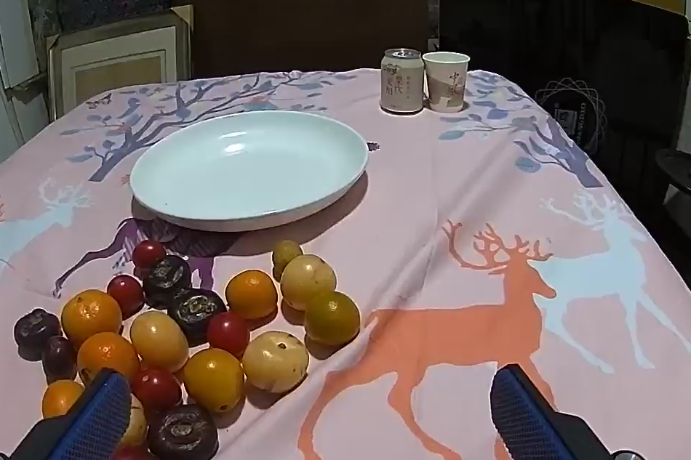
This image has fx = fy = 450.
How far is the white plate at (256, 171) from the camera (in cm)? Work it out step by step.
True size ≈ 25.1 cm
Opposite edges: (131, 187), (367, 155)
Size in the image = √((367 − 131)² + (187 − 155)²) = 238 px
Distance = focal length × true size / size in the image = 450 × 25.1 / 238 = 47.5 cm
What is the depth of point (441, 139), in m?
0.56
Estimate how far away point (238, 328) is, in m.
0.29
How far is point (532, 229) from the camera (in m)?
0.39
